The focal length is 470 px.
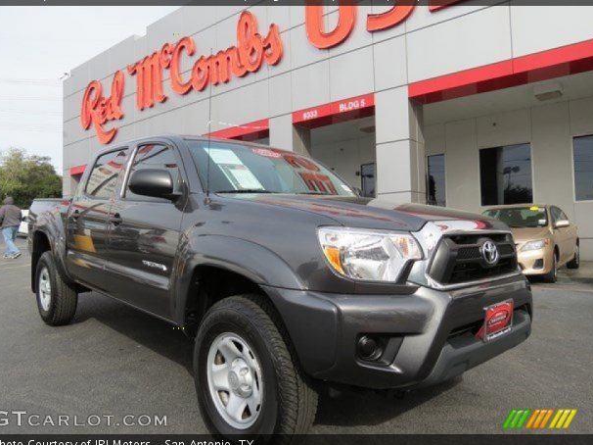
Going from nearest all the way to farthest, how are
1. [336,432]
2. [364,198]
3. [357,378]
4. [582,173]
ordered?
[357,378], [336,432], [364,198], [582,173]

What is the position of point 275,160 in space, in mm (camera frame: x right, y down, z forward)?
(-168, -496, 3771)

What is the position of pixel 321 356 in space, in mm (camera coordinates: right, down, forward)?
(112, 598, 2126)

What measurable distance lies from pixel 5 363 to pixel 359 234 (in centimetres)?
346

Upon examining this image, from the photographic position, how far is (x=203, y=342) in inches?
105

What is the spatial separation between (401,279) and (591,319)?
4.36m

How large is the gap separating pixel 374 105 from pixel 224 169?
873 centimetres

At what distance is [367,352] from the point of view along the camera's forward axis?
2.15 m

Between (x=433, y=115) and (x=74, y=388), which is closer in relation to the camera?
(x=74, y=388)

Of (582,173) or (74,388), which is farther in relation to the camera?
(582,173)

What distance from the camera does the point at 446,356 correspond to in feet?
7.21

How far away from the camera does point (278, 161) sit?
12.4 feet

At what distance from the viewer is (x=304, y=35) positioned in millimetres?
12512

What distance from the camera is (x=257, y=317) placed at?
2348 mm

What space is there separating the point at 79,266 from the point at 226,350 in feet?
7.72

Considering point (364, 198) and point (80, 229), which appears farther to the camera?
point (80, 229)

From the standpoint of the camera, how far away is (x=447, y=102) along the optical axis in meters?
12.1

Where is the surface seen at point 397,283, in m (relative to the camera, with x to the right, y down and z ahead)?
(0.46, 0.28, 2.18)

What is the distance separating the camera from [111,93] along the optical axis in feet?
64.0

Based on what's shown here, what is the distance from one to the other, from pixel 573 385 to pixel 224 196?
9.39 feet

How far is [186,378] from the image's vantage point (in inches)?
140

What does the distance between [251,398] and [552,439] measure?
173cm

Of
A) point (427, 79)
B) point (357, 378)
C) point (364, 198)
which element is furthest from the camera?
point (427, 79)
